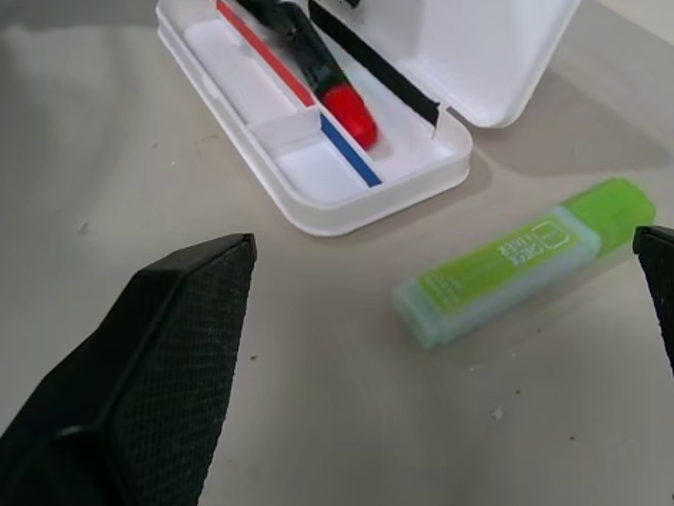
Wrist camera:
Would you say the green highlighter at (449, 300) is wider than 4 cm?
No.
